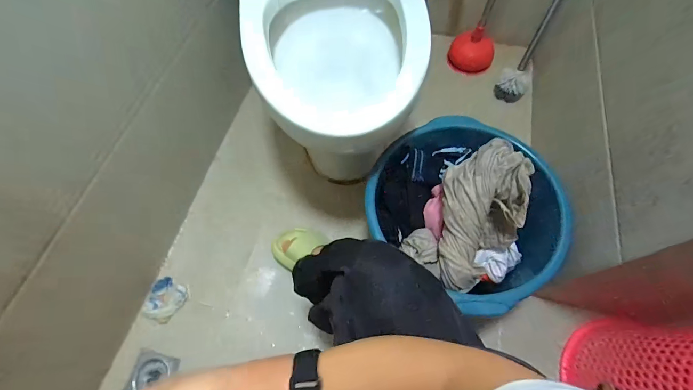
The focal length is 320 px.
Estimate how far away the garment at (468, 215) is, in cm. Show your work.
Edge pixels: (521, 152), (444, 286)
Real span ~ 26.4 cm
Span in pixels = sqrt((521 - 444)**2 + (286 - 152)**2) = 155 px
Distance from the camera = focal length * real span / span in pixels = 320 * 26.4 / 155 = 54.5 cm
